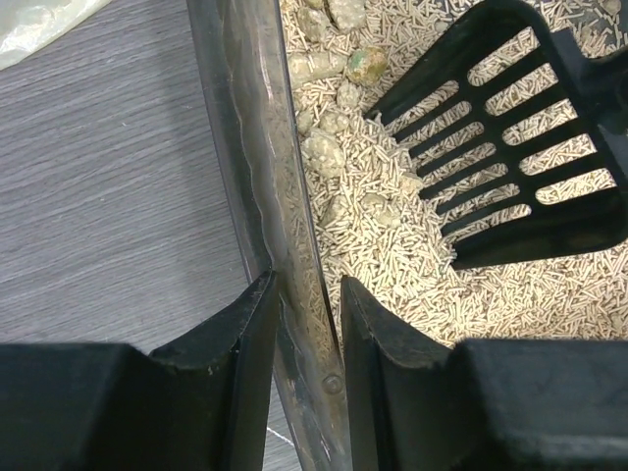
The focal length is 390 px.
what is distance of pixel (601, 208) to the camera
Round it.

14 cm

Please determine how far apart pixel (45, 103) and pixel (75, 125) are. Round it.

2 cm

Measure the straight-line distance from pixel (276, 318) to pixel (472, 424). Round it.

10 cm

